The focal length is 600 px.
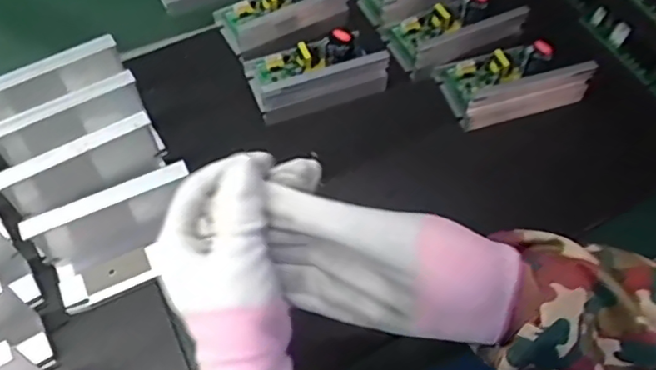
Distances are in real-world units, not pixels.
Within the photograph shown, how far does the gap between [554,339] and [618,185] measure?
0.290m

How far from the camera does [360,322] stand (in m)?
0.364

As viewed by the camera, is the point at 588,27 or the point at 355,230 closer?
the point at 355,230

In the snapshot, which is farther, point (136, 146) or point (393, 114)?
point (393, 114)

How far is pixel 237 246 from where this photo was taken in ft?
1.040

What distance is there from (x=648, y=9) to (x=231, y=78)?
1.372ft

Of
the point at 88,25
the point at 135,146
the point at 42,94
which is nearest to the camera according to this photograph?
the point at 135,146

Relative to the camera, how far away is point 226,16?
0.659 meters

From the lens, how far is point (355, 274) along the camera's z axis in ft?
1.148

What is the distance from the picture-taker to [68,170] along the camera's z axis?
0.546 metres

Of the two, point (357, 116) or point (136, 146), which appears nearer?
point (136, 146)

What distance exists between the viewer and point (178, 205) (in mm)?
333

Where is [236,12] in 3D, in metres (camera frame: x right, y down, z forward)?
(-0.100, -0.189, 0.655)

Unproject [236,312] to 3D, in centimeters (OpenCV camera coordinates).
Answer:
(-4.8, 6.7, 31.5)

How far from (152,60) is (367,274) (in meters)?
0.379

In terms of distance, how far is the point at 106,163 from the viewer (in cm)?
55.3

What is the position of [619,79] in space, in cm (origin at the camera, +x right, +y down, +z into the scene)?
(28.8, -10.4, 59.2)

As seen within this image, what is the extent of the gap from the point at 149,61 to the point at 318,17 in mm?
193

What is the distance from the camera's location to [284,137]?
578 mm

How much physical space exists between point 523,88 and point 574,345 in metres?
0.292

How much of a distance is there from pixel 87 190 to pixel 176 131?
97 mm

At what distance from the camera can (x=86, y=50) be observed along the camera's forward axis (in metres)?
0.548

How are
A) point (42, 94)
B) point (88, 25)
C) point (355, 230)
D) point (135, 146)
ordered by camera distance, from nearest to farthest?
point (355, 230), point (135, 146), point (42, 94), point (88, 25)
